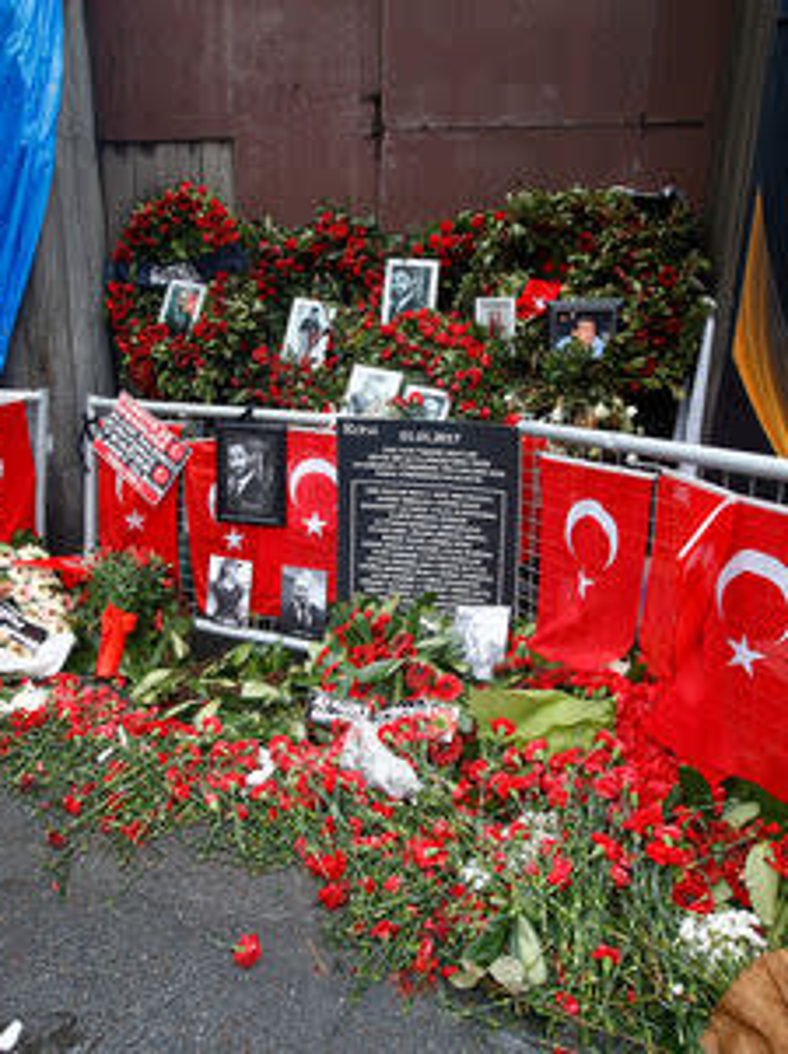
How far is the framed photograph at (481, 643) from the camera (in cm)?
302.5
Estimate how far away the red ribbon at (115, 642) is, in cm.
348.2
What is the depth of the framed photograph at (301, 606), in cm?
349.4
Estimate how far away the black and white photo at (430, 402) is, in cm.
472.3
